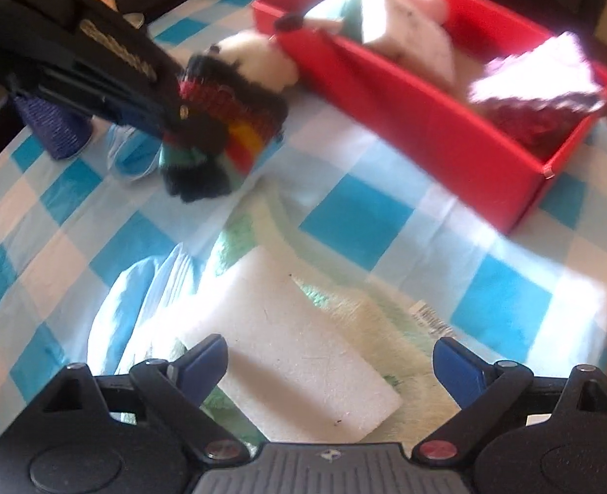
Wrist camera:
1. Compared to the white foam block @ x=299, y=356, how much farther from the lens is the bench @ x=367, y=214? Tell me briefly.
Roughly 10cm farther from the camera.
2. How far do you reckon the red box @ x=431, y=120 is from the white foam block @ x=299, y=356? Tell me briefly.
Just about 16cm.
3. Quick one: depth of pixel x=387, y=92? Tell me briefly.
Approximately 22cm.
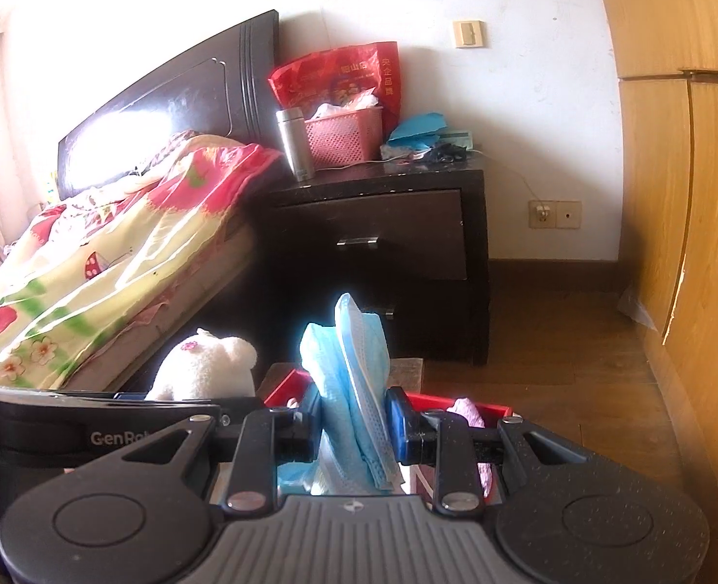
4. Compared to the dark nightstand @ x=378, y=243, how much farther from the lens is the red bag @ x=340, y=80? Tell me briefly.
Roughly 16cm farther from the camera.
5. How far do you reckon pixel x=204, y=100 is from pixel x=586, y=233? Tell me briefly.
Just about 130cm.
6. Quick one: depth of pixel x=446, y=14? Tell me briefly.
Approximately 79cm.
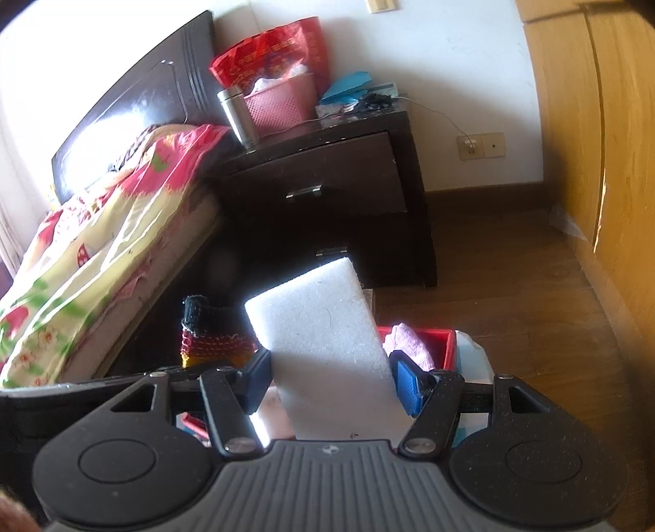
7. Compared to the white foam block @ x=324, y=340, how much farther from the lens is pixel x=535, y=259? Tell me briefly.
Roughly 63cm farther from the camera.
8. How far do you reckon the white foam block @ x=324, y=340 is from pixel x=431, y=219? Tell me briefly.
Just about 104cm.
9. Quick one: depth of pixel x=551, y=288? Tell me briefly.
Approximately 66cm.
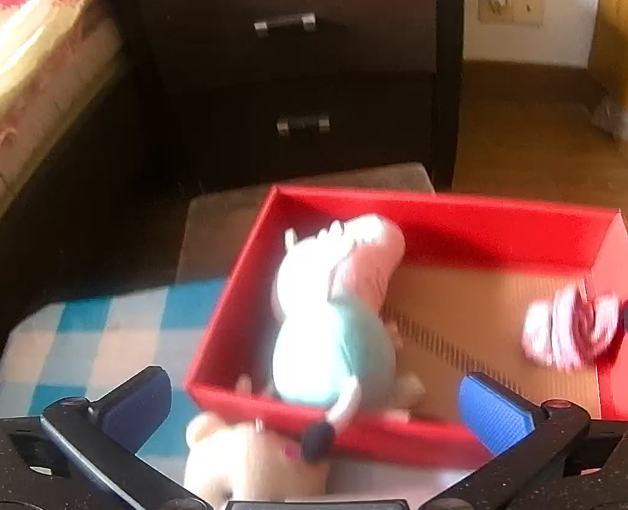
10. Compared to the red box @ x=441, y=216, how much farther from the lens is the dark two-drawer nightstand @ x=301, y=53? Tell me briefly.
Roughly 31cm farther from the camera.
11. How far do you reckon the dark two-drawer nightstand @ x=301, y=53 is from pixel x=509, y=162? Tell me briefly.
Just about 50cm.
12. Quick one: depth of pixel x=351, y=116? Tell me briefly.
Approximately 74cm.
